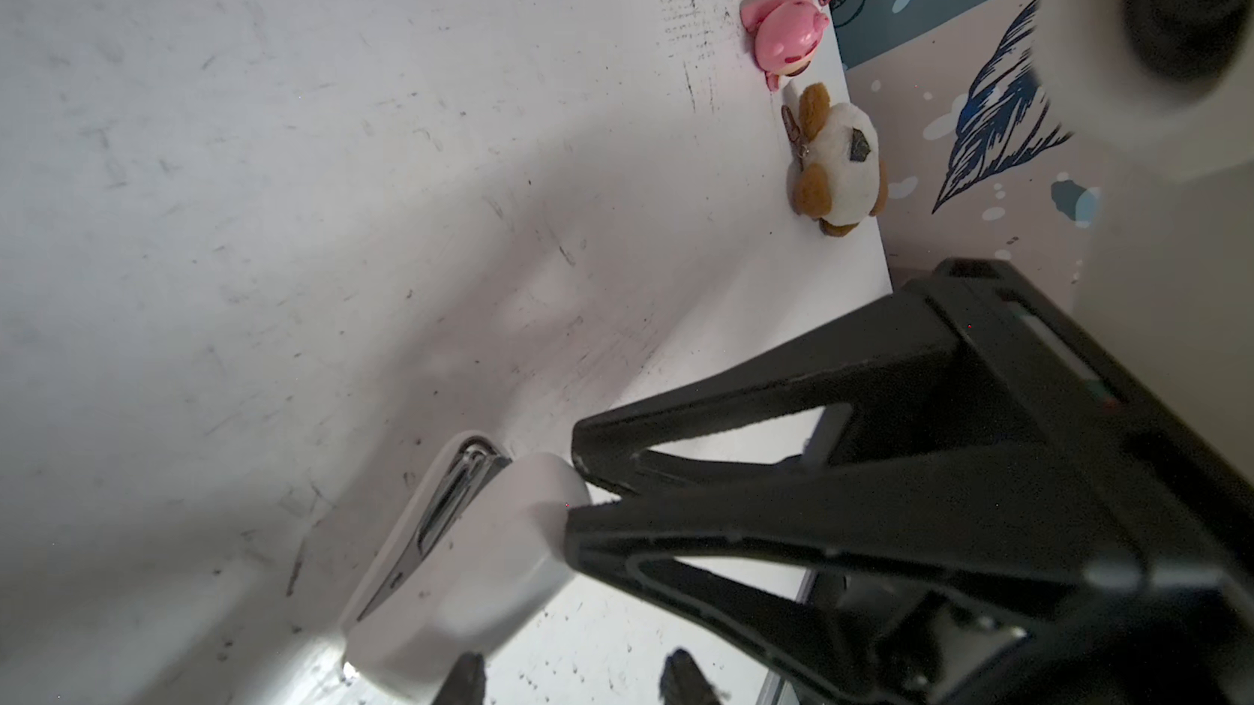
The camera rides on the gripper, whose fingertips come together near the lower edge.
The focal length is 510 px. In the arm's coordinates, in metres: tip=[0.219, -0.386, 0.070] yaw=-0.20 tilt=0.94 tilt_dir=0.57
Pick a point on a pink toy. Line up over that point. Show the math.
Pink toy: pixel (782, 16)
Where the gripper would land: (416, 615)
Offset right in the image ~ 0.191 m
Offset up in the image ~ 0.263 m
Image right, in the arm's axes = (cos(yaw), sin(yaw)) = (cos(-0.20), sin(-0.20)) = (0.980, -0.199)
Image up, in the arm's axes = (-sin(yaw), cos(yaw)) = (0.199, 0.980)
Move = offset right * image right + offset up * image up = 0.191 * (0.980, -0.199) + 0.263 * (0.199, 0.980) = (0.240, 0.220) m
Goal = tip + move = (0.219, -0.386) + (0.240, 0.220) = (0.459, -0.166) m
Length of the move = sqrt(0.240**2 + 0.220**2) = 0.326 m
Lined up before moving (within 0.02 m)? 0.326 >= 0.02, so no
